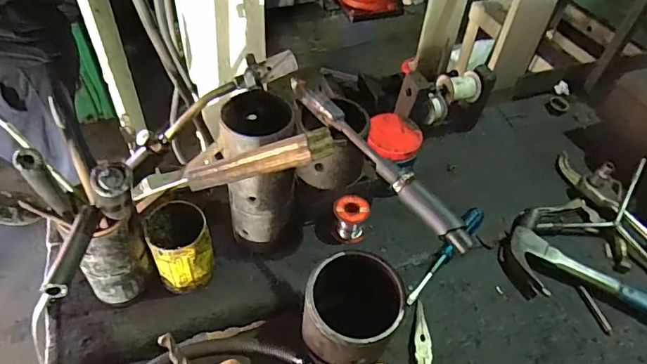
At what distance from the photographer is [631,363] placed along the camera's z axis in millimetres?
579

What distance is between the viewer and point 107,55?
50.7 cm

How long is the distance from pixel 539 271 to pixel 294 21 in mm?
1685

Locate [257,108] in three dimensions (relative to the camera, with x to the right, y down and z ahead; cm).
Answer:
(-8.4, -9.3, 57.2)

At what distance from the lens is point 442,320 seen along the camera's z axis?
610 mm

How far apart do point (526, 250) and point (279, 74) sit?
424mm

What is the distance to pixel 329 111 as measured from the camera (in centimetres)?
50.4

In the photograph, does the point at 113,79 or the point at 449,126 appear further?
the point at 449,126

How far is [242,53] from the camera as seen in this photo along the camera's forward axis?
75.0 cm

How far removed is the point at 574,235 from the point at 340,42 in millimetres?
1541

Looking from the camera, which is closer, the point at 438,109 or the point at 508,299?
the point at 508,299

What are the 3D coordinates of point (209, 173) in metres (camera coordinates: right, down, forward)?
(-0.094, -0.007, 0.372)

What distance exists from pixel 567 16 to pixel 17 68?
129.1 cm

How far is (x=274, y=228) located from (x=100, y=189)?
309mm

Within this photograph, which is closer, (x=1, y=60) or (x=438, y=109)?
(x=438, y=109)

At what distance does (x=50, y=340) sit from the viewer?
55.0 centimetres

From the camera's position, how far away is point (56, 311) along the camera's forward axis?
1.897 feet

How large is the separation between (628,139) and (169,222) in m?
0.747

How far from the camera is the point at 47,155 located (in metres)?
1.097

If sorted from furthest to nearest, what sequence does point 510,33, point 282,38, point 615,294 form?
point 282,38, point 510,33, point 615,294

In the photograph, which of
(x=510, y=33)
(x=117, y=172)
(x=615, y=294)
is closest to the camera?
(x=117, y=172)

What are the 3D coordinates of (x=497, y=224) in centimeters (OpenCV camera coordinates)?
(27.1, 6.6, 70.1)

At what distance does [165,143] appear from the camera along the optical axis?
0.536 metres
